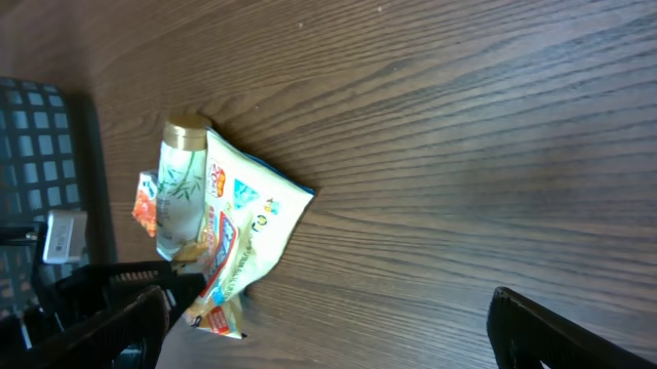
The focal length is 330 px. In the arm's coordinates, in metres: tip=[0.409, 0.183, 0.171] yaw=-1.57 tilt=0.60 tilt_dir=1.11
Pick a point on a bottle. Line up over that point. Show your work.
Bottle: pixel (183, 178)
Where the gripper would land: (454, 194)
Error right in the image ≈ -0.274 m
Error up in the image ≈ -0.009 m (measured in the arm's xy plane; from this camera angle, the point appears above the landing spot)
Image right, in the arm's axes = (cos(yaw), sin(yaw)) = (cos(-1.57), sin(-1.57)) = (0.001, -1.000)
Image up, in the arm's axes = (-sin(yaw), cos(yaw)) = (1.000, 0.001)
Move = error right × image right + error up × image up = -0.274 × (0.001, -1.000) + (-0.009) × (1.000, 0.001) = (-0.009, 0.274) m
Target = tip + move = (0.409, 0.183) + (-0.009, 0.274) = (0.400, 0.457) m
Length of the move = √((-0.009)² + 0.274²) = 0.274 m
Already lined up (within 0.02 m)? 0.274 ≥ 0.02, so no
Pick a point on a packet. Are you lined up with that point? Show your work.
Packet: pixel (247, 231)
Where the gripper would land: (454, 194)
Error right in the image ≈ -0.180 m
Error up in the image ≈ -0.051 m
Image right, in the arm's axes = (cos(yaw), sin(yaw)) = (cos(-1.57), sin(-1.57)) = (0.001, -1.000)
Image up, in the arm's axes = (-sin(yaw), cos(yaw)) = (1.000, 0.001)
Move = error right × image right + error up × image up = -0.180 × (0.001, -1.000) + (-0.051) × (1.000, 0.001) = (-0.051, 0.180) m
Target = tip + move = (0.409, 0.183) + (-0.051, 0.180) = (0.358, 0.363) m
Length of the move = √((-0.051)² + 0.180²) = 0.187 m
Lined up (within 0.02 m)? 0.187 ≥ 0.02, so no
